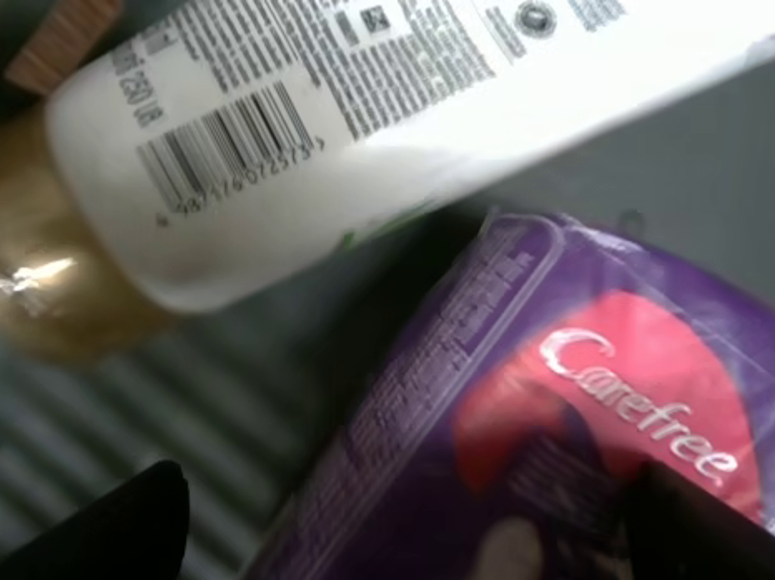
Work out how far the printed barcode @ 218,155 is from the camera's viewpoint. Measure in mm.
88 millimetres.
The length of the printed barcode @ 218,155 is what (mm)?
26 millimetres.
I'm about to grab the printed barcode @ 218,155. How wide is it (mm)?
13 millimetres.
